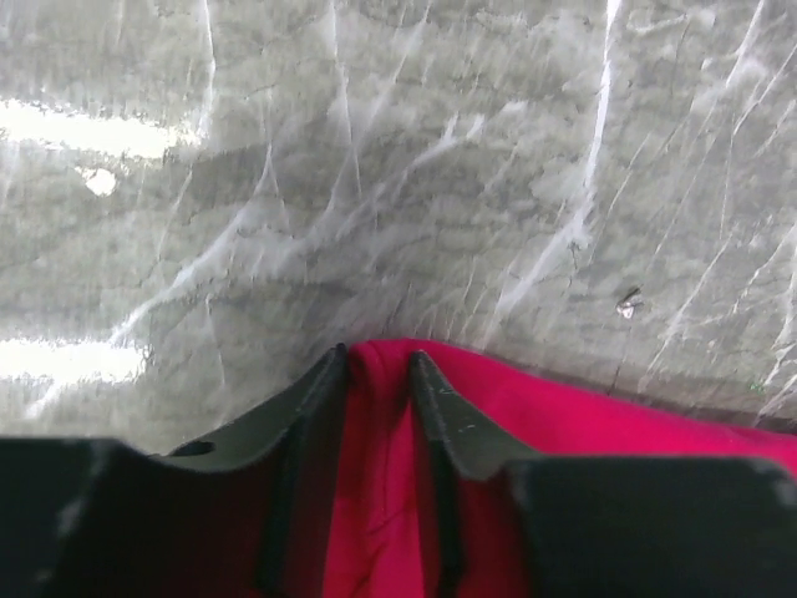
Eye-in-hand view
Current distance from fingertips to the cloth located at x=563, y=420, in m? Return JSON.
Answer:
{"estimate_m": 0.070}
